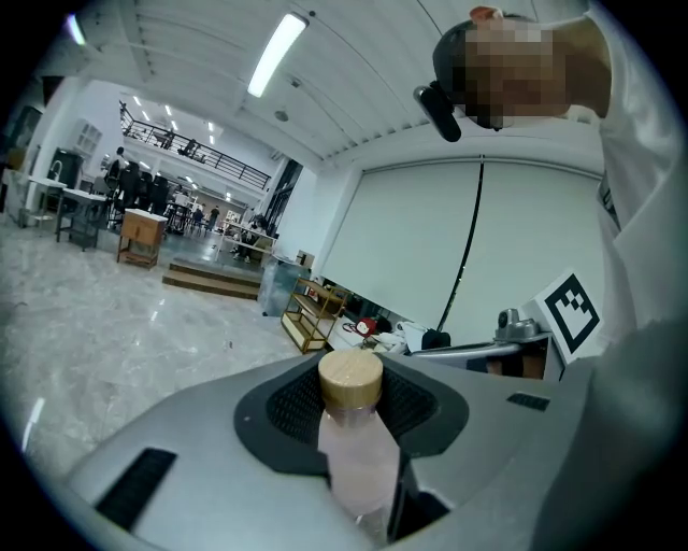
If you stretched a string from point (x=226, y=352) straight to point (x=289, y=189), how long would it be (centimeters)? 450.9
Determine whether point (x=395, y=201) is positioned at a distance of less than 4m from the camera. yep
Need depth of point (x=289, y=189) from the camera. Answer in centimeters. 429.3
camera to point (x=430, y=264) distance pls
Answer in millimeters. 1425
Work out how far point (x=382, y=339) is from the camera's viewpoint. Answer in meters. 1.303
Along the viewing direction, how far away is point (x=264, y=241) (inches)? 133.3
